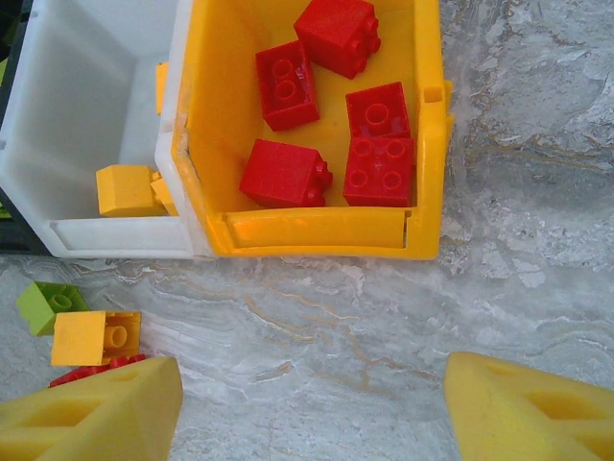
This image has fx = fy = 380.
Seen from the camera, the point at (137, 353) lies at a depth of 24.4 centimetres.
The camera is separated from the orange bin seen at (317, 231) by 18.8 centimetres.
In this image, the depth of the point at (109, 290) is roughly 26.5 centimetres.
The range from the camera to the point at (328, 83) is 24.6 centimetres.
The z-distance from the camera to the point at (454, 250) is 20.5 centimetres.
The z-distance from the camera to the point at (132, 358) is 23.4 centimetres.
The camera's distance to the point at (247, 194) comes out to 21.6 centimetres.
